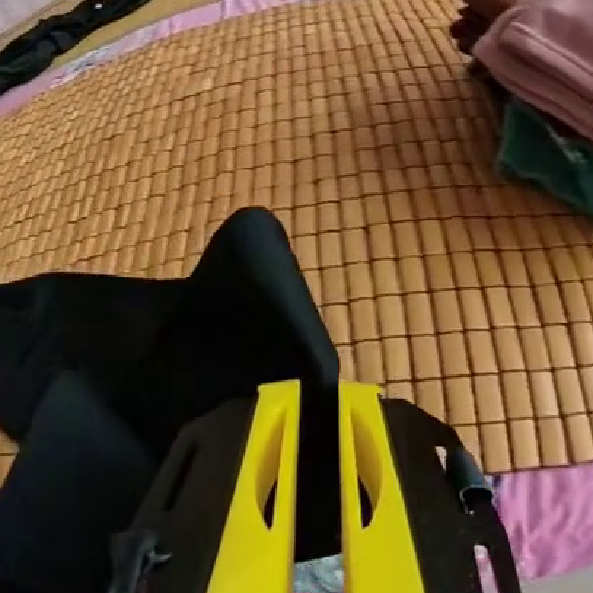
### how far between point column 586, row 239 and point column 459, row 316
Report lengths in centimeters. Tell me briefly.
Somewhere around 15.1 centimetres.

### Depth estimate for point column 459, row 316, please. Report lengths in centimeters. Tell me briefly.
Somewhere near 30.8 centimetres.

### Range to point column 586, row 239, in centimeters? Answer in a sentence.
I'd say 31.5 centimetres.

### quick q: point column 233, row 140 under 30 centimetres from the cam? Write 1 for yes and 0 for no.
0

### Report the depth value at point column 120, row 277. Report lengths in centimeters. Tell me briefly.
Estimated at 40.6 centimetres.

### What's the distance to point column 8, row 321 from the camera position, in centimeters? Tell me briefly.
About 42.3 centimetres.

